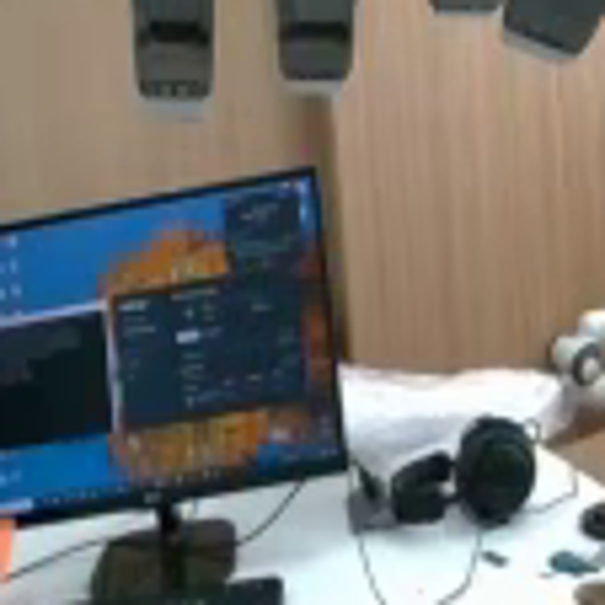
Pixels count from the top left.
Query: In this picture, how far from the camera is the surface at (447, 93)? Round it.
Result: 103 in
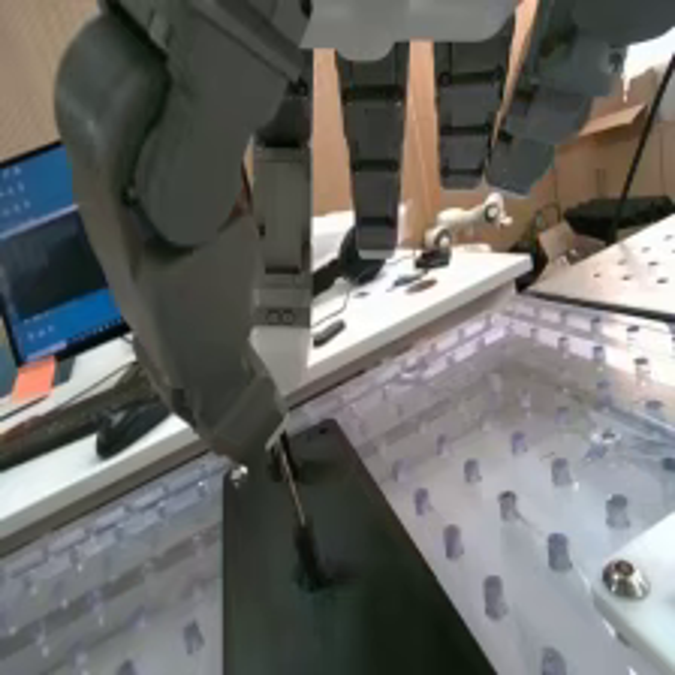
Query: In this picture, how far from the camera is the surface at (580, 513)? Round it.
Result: 6 in
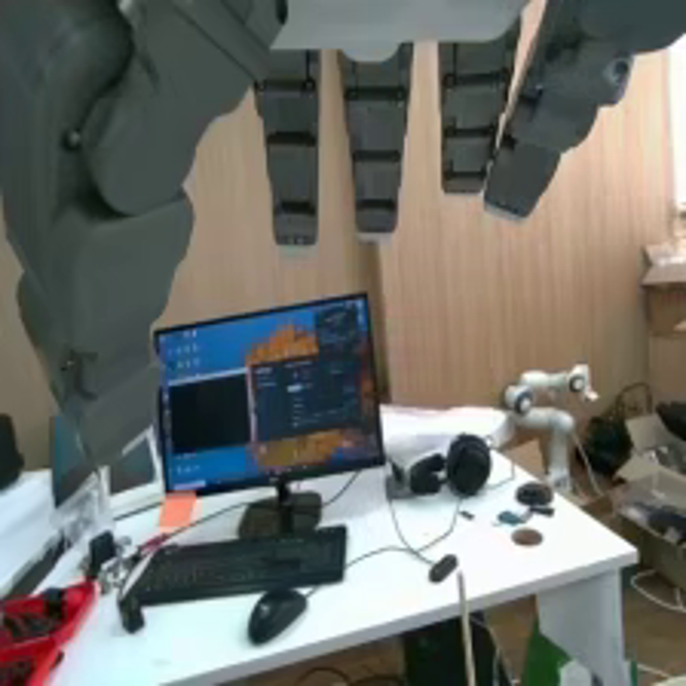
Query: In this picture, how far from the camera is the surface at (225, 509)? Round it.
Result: 45 in
